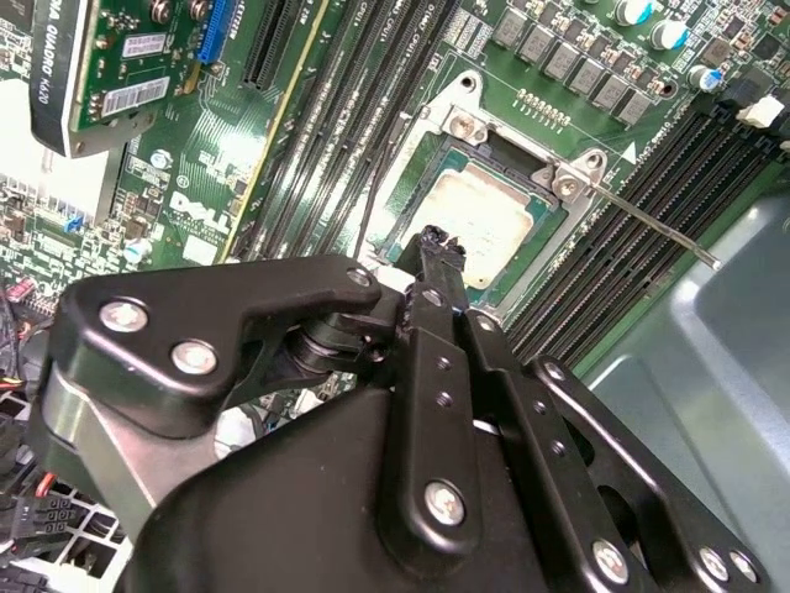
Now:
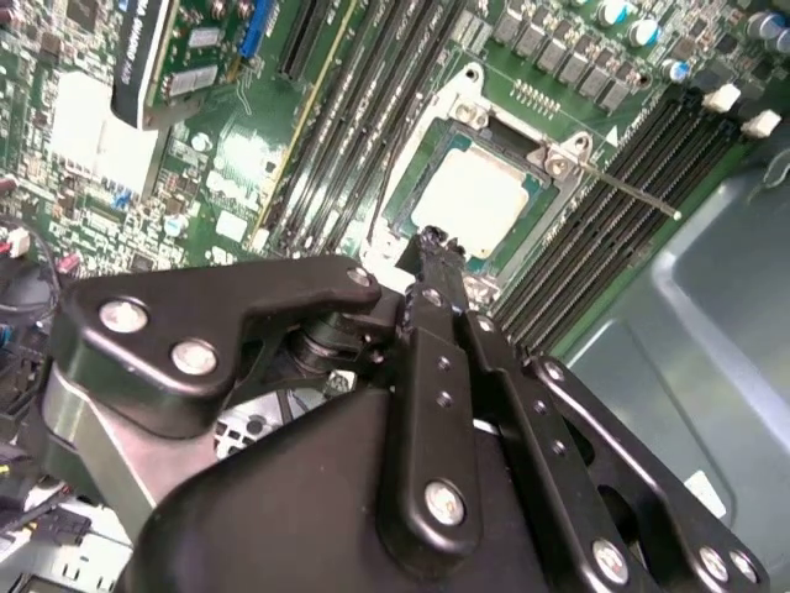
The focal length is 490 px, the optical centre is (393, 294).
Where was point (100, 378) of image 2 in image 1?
on the gripper
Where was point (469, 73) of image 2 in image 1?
[465, 81]
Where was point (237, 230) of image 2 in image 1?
[206, 255]
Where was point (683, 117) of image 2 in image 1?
[713, 133]
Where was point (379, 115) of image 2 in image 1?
[362, 129]
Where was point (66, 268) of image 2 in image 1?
[17, 297]
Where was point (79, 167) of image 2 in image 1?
[23, 187]
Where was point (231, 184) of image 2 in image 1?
[197, 205]
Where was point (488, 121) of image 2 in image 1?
[487, 136]
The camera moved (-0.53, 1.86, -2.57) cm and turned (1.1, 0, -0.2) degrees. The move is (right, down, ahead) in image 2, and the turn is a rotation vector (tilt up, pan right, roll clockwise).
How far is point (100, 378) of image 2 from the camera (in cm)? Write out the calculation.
In image 1: it moves with the camera, so can't triangulate
Depth by eye ≈ 6.4 cm
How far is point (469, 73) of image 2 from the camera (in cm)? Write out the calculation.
In image 1: (465, 81)
Lens distortion: small
Corrected for the turn = (465, 81) rotated by (-1.1, 0, 0.2) degrees = (465, 92)
Shift in y = 92 − 73 = 19 px
Pixels from centre = 92 − 294 = -202 px
Depth = (focal length × move down − pixels from centre × move ahead) / shift = (490 × 1.86 − (-202) × (-2.57)) / 19 = (911.4 − 519.14) / 19 = 392.26 / 19 = 20.6 cm
